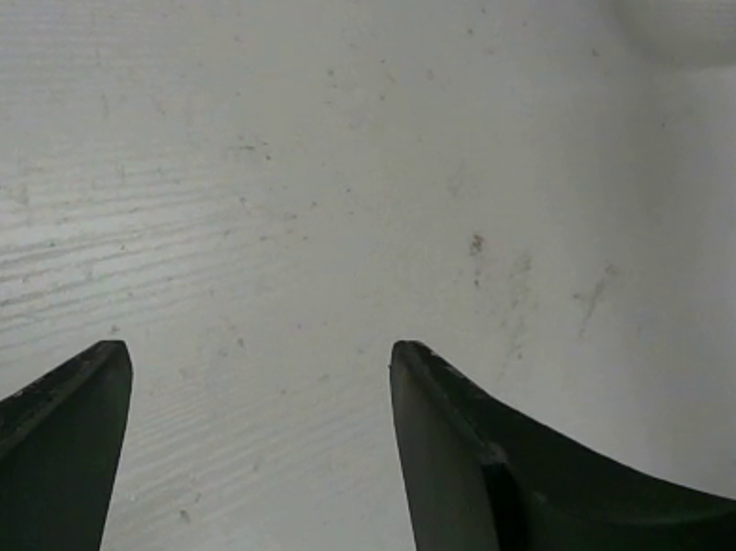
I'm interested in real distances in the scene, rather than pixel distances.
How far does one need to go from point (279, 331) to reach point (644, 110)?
0.301m

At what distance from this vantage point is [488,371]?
0.316m

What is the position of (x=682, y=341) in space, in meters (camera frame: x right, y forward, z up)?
(0.170, 0.421, -0.036)

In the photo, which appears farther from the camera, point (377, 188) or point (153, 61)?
point (377, 188)

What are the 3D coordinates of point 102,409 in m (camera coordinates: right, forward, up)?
(-0.048, 0.127, -0.024)

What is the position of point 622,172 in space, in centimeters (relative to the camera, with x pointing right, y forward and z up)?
(13.7, 42.0, 5.7)

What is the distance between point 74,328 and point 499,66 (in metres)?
0.251

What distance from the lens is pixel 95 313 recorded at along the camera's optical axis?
0.211m

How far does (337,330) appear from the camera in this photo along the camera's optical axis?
26.9 cm

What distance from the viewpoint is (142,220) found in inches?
8.98

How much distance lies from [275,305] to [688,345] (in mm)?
269

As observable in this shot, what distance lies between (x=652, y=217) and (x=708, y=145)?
0.100 meters

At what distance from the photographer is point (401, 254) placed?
298 mm

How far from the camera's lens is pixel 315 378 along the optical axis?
25.8 cm

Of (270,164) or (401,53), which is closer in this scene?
(270,164)

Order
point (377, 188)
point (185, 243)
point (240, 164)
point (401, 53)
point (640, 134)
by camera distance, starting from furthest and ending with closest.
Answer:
point (640, 134), point (401, 53), point (377, 188), point (240, 164), point (185, 243)

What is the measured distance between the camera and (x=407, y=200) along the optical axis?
308 millimetres

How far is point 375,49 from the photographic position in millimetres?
316

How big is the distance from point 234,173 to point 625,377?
23.0cm

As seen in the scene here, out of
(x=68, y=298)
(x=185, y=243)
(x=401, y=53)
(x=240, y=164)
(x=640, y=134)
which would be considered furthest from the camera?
(x=640, y=134)

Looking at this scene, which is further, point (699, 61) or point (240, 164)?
point (699, 61)

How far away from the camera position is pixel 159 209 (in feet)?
0.763

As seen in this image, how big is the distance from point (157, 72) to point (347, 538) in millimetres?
172
